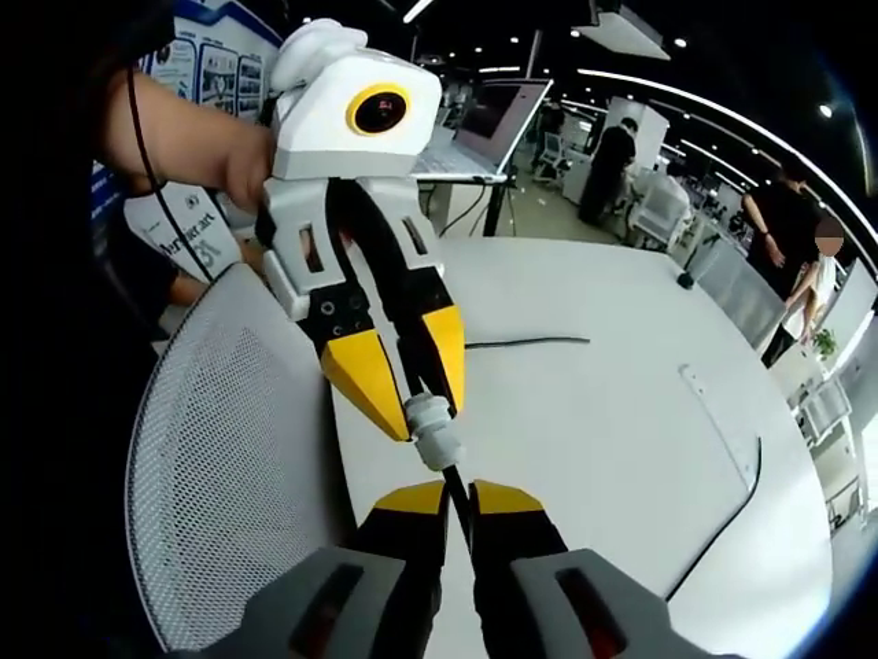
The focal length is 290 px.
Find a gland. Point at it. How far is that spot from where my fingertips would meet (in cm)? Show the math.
Where the fingertips would meet: pixel (458, 473), depth ≈ 12.5 cm
Gland: pixel (434, 434), depth ≈ 10.6 cm
Forward = object depth - fingertip depth = 10.6 - 12.5 = -1.9 cm
Right of the fingertips ≈ -1.0 cm
Down from the fingertips ≈ -2.6 cm
Straight-line distance = √(forward² + right² + down²) = √((-1.9)² + (-1.0)² + (-2.6)²) = 3.4 cm
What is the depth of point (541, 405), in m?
0.34
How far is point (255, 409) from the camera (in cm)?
21.0
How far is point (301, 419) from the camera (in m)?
0.27
